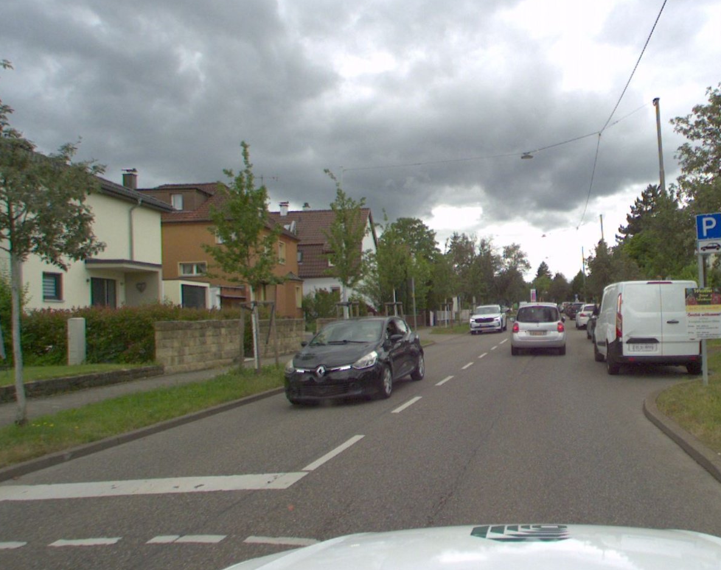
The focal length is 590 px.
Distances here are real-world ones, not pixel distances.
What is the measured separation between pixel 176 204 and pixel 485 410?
33.7m

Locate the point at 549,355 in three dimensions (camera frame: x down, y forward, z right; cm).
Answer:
(207, 1656, 553)

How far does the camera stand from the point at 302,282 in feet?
146

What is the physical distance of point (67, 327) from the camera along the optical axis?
17.1m

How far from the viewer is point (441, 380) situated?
40.2 feet

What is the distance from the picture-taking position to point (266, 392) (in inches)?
482

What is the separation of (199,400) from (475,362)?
7560mm

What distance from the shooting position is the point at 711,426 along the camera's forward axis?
5.73 meters

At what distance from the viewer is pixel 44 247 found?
371 inches

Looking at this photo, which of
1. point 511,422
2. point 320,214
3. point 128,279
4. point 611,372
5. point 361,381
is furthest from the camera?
point 320,214

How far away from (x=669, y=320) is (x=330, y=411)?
6.69 metres

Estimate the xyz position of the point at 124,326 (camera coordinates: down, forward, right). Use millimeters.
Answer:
(1080, 17337, -5801)

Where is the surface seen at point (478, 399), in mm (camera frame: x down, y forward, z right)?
(1841, 9400, 1936)

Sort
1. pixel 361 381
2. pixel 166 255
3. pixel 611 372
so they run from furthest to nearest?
pixel 166 255, pixel 611 372, pixel 361 381

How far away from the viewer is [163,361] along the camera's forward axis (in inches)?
654

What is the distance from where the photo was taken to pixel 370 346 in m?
10.6

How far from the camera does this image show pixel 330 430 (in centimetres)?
771

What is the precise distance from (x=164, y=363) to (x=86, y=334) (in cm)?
252

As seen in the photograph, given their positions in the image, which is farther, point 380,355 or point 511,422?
point 380,355

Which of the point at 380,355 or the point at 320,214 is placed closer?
the point at 380,355

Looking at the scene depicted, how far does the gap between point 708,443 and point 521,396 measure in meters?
4.30

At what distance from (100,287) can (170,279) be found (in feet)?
33.1

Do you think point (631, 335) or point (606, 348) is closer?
point (631, 335)
